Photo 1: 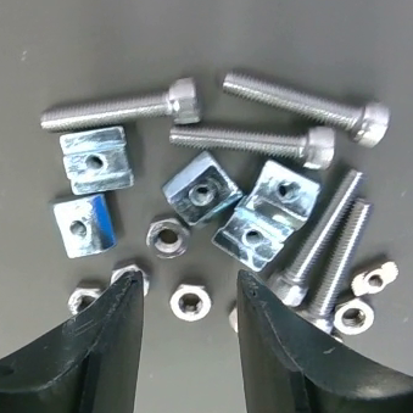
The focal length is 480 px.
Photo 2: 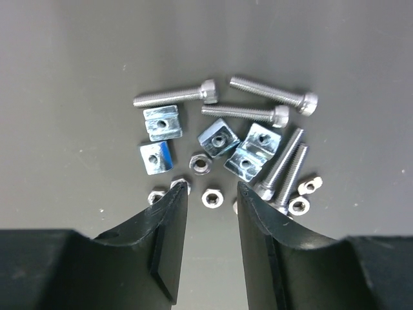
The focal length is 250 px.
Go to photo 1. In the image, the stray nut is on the right.
